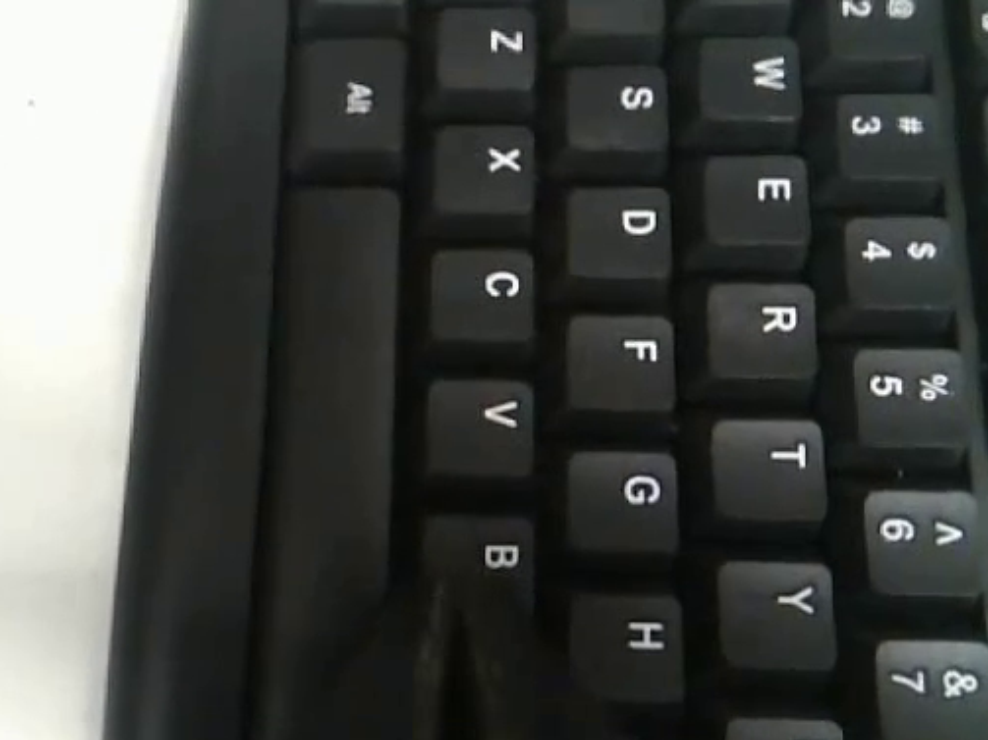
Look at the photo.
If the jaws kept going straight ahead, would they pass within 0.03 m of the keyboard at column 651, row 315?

No

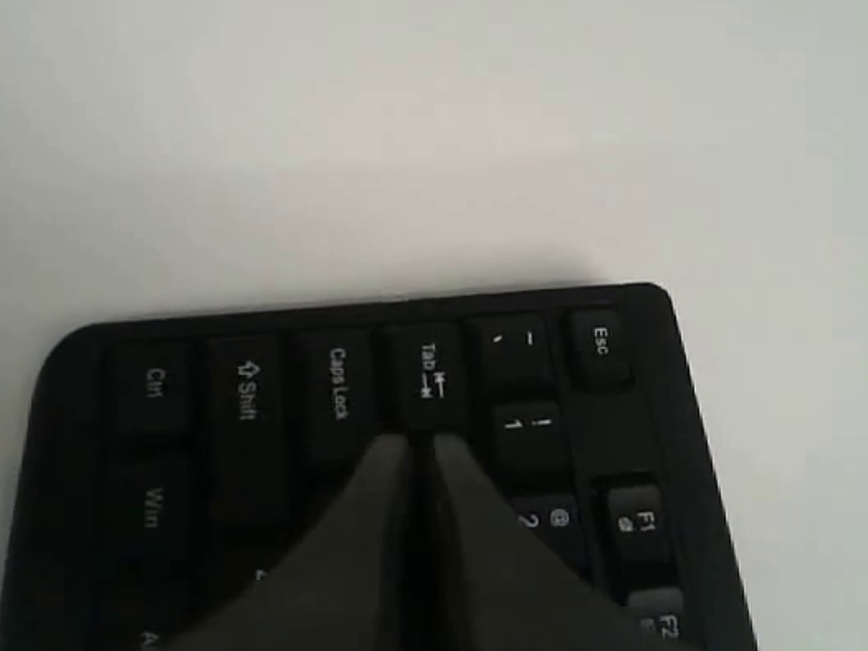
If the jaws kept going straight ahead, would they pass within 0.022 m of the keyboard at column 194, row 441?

No

